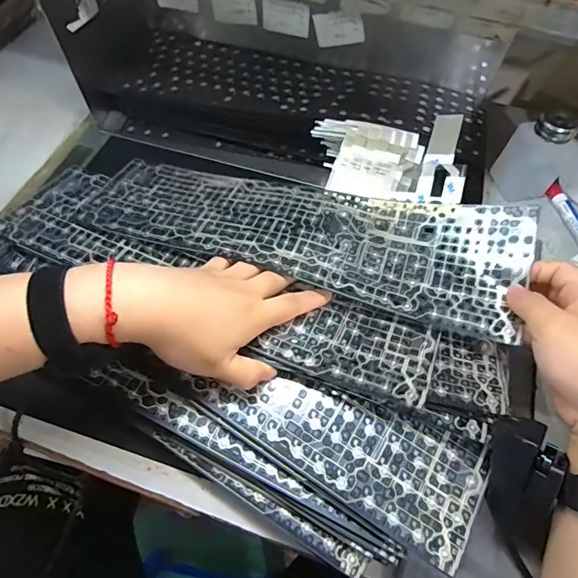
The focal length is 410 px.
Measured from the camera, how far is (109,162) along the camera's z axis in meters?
0.538

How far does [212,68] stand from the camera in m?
0.543

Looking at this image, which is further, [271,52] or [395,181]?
[271,52]

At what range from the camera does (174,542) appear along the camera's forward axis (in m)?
1.036

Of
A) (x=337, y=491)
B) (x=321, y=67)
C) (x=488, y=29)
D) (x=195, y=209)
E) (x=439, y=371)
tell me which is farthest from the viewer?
(x=321, y=67)

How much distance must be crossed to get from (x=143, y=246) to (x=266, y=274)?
131 mm

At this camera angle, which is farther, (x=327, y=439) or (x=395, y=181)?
(x=395, y=181)

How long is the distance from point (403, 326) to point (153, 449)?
23.2 cm

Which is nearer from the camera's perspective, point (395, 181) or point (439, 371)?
point (439, 371)

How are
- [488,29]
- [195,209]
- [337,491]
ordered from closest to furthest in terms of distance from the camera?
[337,491] → [195,209] → [488,29]

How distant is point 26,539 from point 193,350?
0.467 meters

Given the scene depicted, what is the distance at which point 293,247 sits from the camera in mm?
375

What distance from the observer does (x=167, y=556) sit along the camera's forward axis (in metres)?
1.022

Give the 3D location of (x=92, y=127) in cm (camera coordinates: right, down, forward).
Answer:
(-26.0, -21.4, 54.7)

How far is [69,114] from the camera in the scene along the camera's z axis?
0.549 m

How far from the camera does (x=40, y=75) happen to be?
1.892 ft

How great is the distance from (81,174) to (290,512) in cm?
40.2

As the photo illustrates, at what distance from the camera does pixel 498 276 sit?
347 mm

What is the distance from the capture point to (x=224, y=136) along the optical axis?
0.526m

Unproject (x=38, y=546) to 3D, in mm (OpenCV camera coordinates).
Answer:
(-327, 337, 539)

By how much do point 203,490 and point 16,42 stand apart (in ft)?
2.286

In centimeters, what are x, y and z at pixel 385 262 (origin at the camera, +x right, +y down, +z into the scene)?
(8.7, -2.4, 37.2)

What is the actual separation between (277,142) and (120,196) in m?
0.203
